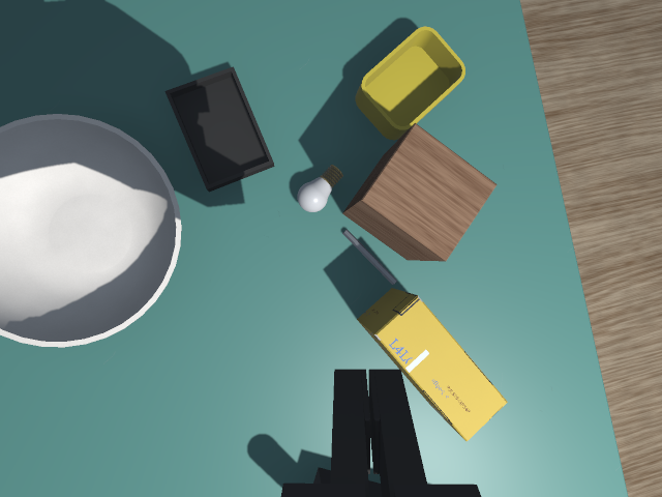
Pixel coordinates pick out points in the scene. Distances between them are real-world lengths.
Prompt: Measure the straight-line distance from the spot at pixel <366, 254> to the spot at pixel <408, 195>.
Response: 7.6 centimeters.

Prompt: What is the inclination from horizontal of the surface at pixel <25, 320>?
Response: 64 deg.

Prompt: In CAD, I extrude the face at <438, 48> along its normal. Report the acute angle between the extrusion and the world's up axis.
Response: 89 deg.

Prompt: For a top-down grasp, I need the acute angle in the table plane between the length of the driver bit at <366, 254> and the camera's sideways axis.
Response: 45 deg.

